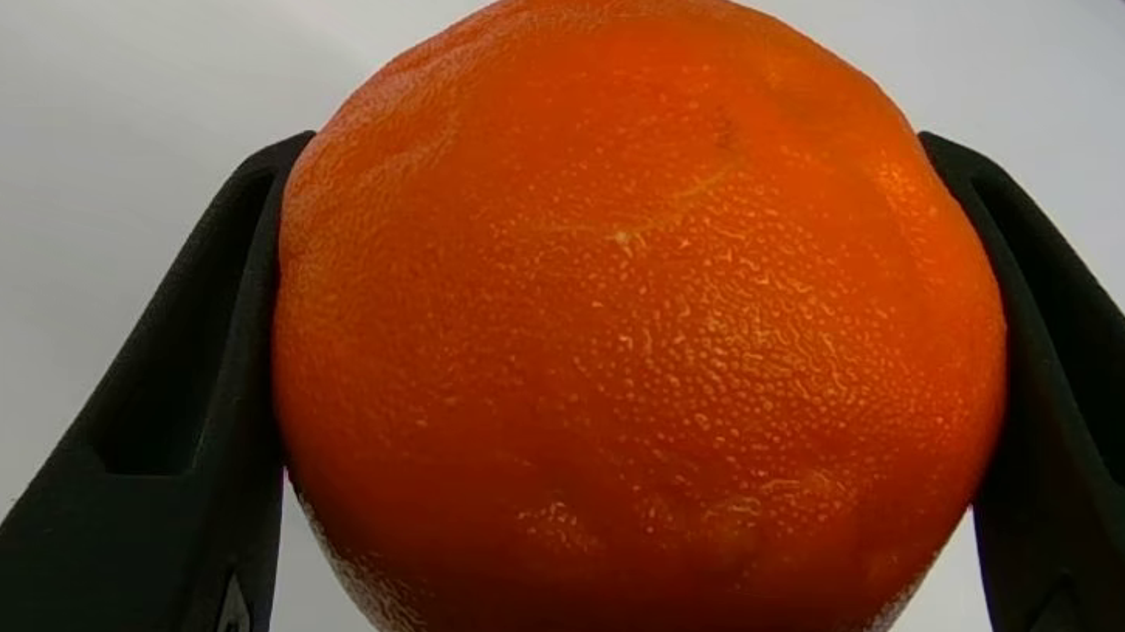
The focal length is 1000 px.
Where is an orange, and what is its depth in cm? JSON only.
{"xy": [642, 310], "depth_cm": 7.4}
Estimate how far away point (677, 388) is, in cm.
7.3
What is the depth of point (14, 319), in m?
0.232
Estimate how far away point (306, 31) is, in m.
0.252
